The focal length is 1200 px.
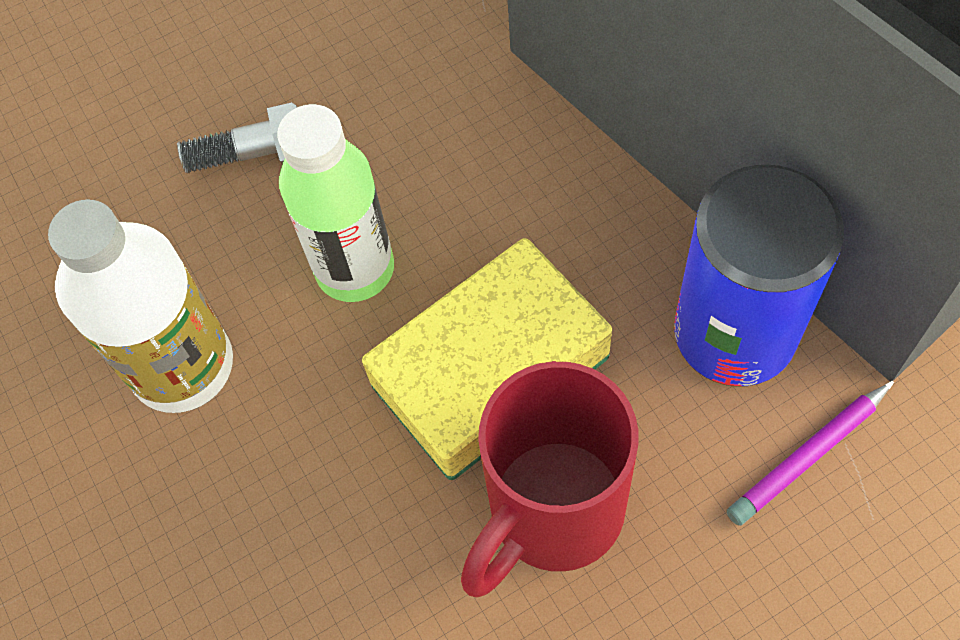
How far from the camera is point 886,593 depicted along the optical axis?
59.0 cm

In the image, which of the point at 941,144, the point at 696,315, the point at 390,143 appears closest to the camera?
the point at 941,144

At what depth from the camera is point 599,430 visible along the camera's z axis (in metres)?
0.59

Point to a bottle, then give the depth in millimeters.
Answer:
[138,307], 553 millimeters

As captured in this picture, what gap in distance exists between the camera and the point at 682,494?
61.7 cm

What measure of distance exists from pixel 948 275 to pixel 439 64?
1.117 ft

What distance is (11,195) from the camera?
2.353 feet

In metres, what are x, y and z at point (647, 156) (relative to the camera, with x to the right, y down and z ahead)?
(0.096, -0.093, 0.687)

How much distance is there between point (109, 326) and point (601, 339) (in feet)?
0.79

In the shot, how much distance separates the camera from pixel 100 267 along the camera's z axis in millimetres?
531

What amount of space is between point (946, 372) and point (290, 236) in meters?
0.37

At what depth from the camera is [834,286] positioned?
2.023 ft

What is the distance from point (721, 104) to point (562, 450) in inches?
7.59

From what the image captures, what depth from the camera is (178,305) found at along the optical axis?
57.3 centimetres

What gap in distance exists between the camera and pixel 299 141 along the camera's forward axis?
559mm

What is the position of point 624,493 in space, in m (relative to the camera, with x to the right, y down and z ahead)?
(0.064, 0.077, 0.535)

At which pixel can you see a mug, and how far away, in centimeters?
(552,461), 62.4 centimeters

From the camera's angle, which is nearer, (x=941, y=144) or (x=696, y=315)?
(x=941, y=144)

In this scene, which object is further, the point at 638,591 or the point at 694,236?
the point at 638,591
